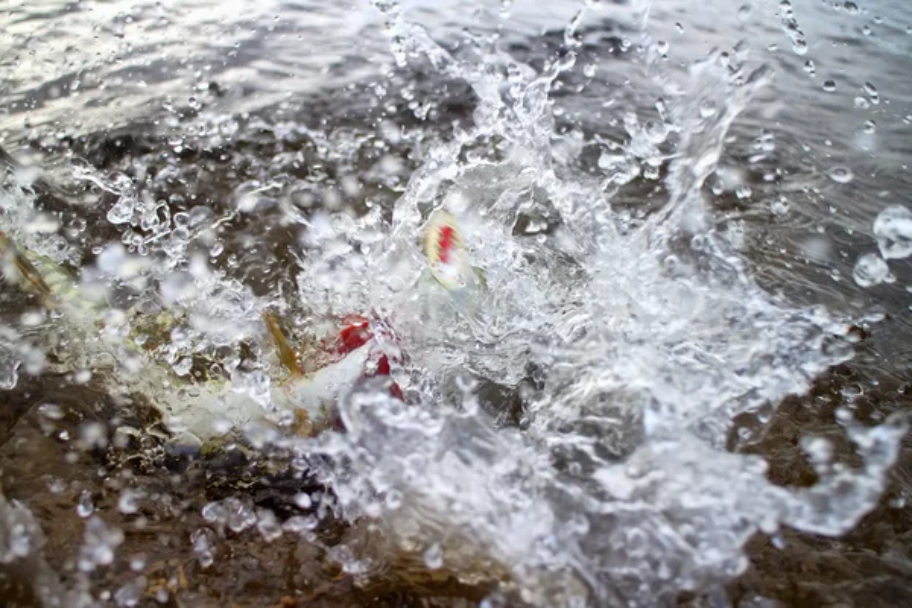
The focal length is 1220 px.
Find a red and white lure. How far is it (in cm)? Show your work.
Position in the image: (447, 251)
Opposite edges: (435, 212), (458, 288)
Size in pixels = √((458 − 435)² + (288 − 212)²) = 79 px
Physical size ≈ 6.5 cm
Distance = focal length × physical size ÷ size in pixels = 1220 × 6.5 ÷ 79 = 100.4 cm
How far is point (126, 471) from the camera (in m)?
0.978
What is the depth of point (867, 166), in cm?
126.3
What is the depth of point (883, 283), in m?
1.176
